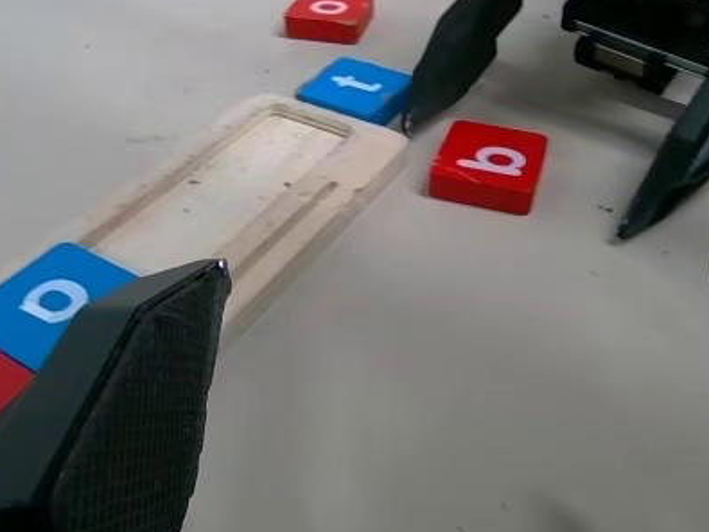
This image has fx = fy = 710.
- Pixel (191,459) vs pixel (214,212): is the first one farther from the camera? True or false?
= false
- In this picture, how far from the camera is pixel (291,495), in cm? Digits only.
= 14.4
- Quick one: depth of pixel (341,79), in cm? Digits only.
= 25.1
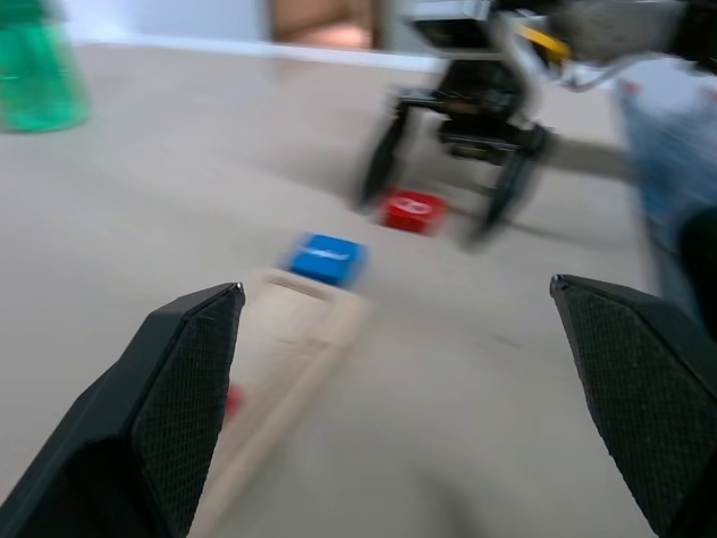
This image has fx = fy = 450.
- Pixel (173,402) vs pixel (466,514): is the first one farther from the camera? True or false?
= false
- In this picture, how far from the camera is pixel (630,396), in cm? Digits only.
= 7.4
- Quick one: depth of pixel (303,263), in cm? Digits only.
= 22.7
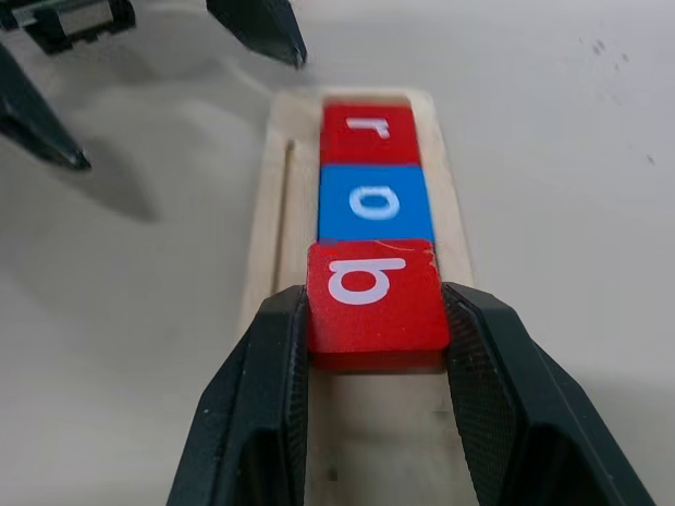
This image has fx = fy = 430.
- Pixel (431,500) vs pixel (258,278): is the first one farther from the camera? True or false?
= false
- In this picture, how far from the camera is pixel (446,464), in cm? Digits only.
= 9.5
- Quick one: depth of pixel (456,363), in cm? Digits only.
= 8.5
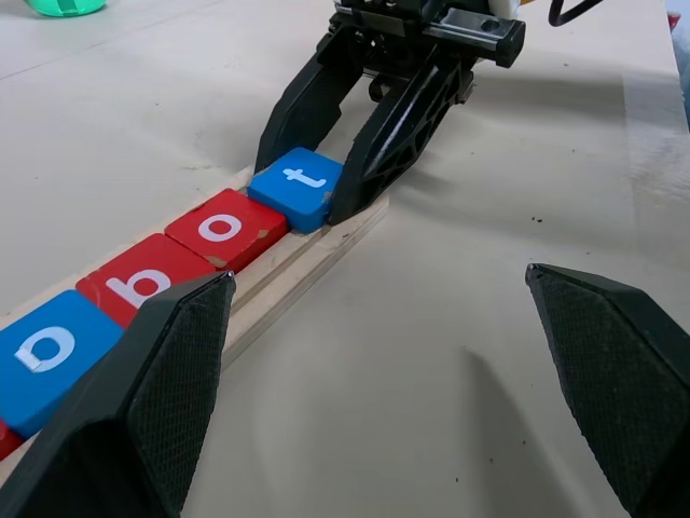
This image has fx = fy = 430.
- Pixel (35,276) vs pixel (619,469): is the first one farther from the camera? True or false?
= true
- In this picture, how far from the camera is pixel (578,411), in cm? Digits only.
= 8.2
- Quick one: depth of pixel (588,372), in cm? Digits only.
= 7.9
